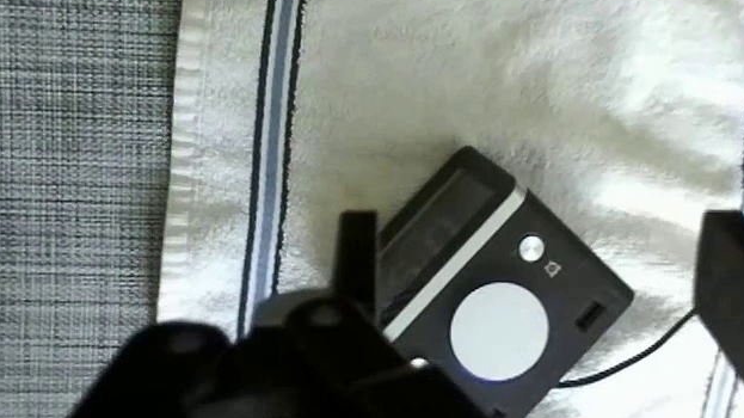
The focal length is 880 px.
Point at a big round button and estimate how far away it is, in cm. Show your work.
Location: (502, 315)
Endpoints: (450, 331), (548, 331)
Size in pixels = 548 - 450 = 98 px
Physical size ~ 4.0 cm
Depth = focal length * physical size / size in pixels = 880 * 4.0 / 98 = 35.9 cm
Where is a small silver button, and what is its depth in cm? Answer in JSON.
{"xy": [534, 247], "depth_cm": 34.9}
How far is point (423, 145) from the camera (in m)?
0.399
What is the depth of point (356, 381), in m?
0.103
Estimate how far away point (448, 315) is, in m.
0.348
